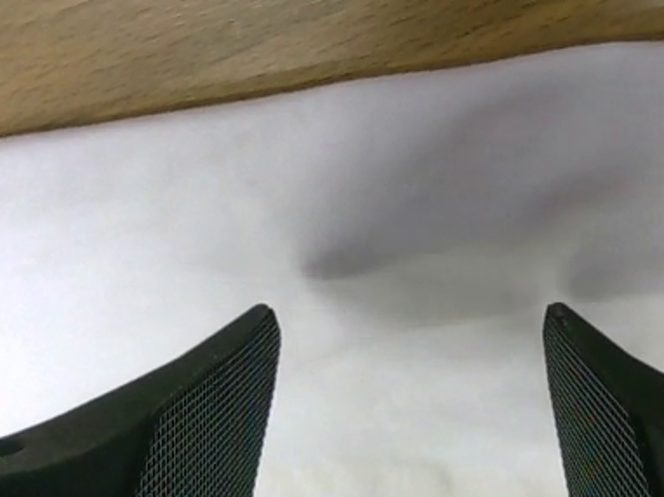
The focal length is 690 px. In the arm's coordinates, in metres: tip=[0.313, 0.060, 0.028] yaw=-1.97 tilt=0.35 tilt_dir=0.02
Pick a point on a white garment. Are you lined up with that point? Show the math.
White garment: at (407, 216)
Where the gripper would land: (421, 266)
Error right in the picture ≈ -0.004 m
Error up in the picture ≈ 0.014 m
Picture right, in the arm's axes = (cos(yaw), sin(yaw)) = (cos(-1.97), sin(-1.97)) = (-0.389, -0.921)
Picture up, in the arm's axes = (-sin(yaw), cos(yaw)) = (0.921, -0.389)
Move = error right × picture right + error up × picture up = -0.004 × (-0.389, -0.921) + 0.014 × (0.921, -0.389) = (0.014, -0.002) m
New position = tip + move = (0.313, 0.060) + (0.014, -0.002) = (0.327, 0.058) m
Distance to move = √(0.014² + (-0.002)²) = 0.014 m
Lined up (within 0.02 m)? 0.014 < 0.02, so yes
